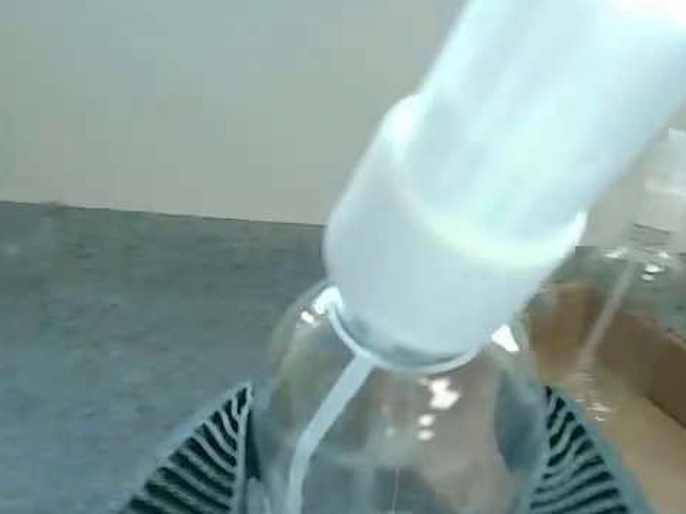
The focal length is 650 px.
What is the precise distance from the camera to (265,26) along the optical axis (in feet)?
1.405

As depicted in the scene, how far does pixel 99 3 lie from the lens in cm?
43.8

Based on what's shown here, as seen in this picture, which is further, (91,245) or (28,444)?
(91,245)

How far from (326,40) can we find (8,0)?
21.2cm

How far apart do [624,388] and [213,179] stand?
12.25 inches

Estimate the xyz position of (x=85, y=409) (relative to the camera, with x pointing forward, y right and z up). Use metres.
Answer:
(0.324, -0.123, -0.073)

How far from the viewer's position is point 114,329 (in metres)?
0.380

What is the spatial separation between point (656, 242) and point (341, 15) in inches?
9.70

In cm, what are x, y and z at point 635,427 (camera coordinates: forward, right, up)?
(31.5, 14.4, -8.4)

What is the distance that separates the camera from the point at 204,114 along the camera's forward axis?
46.3 centimetres

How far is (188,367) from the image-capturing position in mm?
352

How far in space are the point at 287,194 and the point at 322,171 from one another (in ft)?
0.107

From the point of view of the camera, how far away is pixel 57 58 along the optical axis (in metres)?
0.460

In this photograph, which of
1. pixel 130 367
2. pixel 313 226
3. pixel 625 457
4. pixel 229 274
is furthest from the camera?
pixel 313 226

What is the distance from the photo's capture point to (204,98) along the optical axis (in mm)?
457

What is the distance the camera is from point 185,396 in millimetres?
333

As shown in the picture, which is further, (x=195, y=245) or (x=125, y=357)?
(x=195, y=245)
